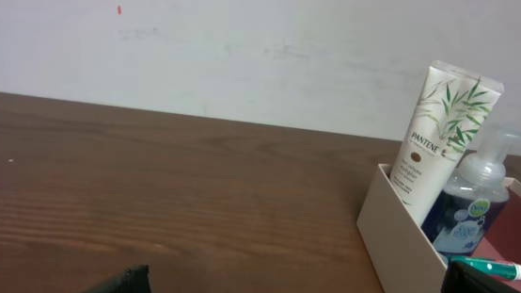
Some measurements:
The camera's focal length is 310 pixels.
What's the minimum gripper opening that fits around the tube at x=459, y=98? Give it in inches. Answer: approximately 2.2 inches
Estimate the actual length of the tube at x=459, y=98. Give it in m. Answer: approximately 0.128 metres
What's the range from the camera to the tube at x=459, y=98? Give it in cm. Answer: approximately 26.3 centimetres
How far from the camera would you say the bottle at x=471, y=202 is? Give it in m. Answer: approximately 0.318 metres
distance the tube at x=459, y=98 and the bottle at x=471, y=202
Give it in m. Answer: approximately 0.118 metres
